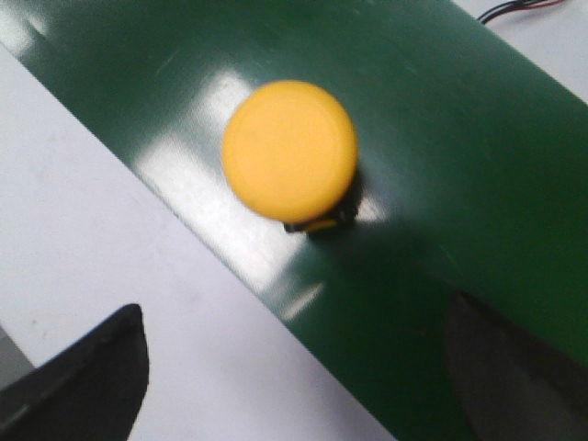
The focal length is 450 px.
What distance is the yellow button from the camera at? Give it in inches.
3.6 inches
How much should the claw move across and up or down to aim at the yellow button? Give it in inches.
Left: 0.1 inches, up: 2.1 inches
